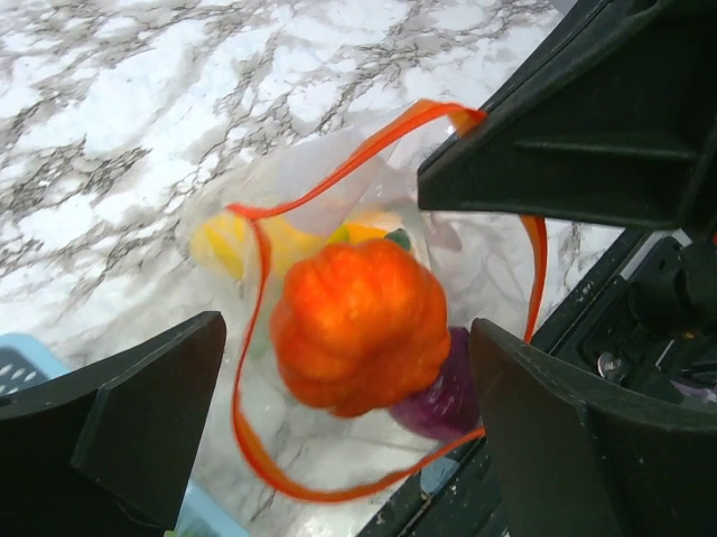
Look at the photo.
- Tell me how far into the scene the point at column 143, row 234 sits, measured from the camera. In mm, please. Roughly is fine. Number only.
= 383
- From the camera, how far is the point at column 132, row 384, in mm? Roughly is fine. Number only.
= 91
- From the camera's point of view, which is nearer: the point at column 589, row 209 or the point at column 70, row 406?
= point at column 70, row 406
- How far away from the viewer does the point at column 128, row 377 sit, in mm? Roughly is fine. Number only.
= 89
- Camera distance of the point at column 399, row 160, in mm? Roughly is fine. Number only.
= 464
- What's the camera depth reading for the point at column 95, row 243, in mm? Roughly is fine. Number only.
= 372
